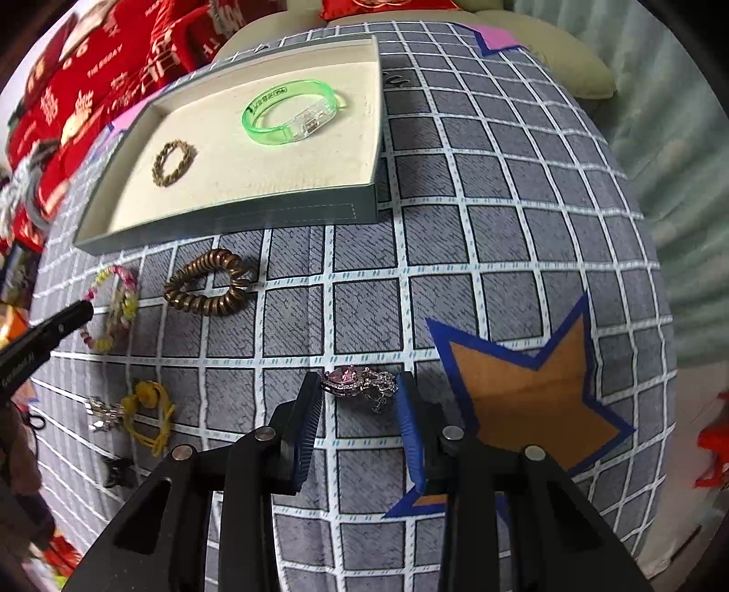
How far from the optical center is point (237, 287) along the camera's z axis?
0.476 feet

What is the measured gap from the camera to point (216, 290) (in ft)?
0.519

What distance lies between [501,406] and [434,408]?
6.3 cm

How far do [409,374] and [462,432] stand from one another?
0.042 meters

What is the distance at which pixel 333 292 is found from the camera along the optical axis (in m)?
0.147

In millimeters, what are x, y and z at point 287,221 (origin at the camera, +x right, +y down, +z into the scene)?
(-40, -52, 153)

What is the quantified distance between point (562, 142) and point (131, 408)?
395mm

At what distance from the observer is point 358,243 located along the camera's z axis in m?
0.152

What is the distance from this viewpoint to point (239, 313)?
0.152m

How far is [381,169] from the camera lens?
0.163 m

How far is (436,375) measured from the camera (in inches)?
5.18

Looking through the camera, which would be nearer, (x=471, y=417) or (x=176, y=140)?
(x=471, y=417)

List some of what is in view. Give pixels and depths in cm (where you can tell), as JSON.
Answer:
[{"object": "grey checked cloth", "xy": [500, 228], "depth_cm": 14.5}, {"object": "grey tray", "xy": [228, 219], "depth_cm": 14.8}, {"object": "black clip", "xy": [116, 472]}, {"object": "pink-stone pendant", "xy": [360, 381], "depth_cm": 12.5}, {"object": "tan twisted band", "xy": [172, 161]}, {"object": "green bangle", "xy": [291, 111]}]

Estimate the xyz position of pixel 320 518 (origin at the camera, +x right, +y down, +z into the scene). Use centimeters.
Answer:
(-2.0, 11.2, 12.1)

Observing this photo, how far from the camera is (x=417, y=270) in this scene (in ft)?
0.472

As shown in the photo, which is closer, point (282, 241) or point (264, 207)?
point (264, 207)

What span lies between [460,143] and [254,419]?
8.60 inches

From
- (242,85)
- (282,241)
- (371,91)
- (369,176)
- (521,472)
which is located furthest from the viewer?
(242,85)
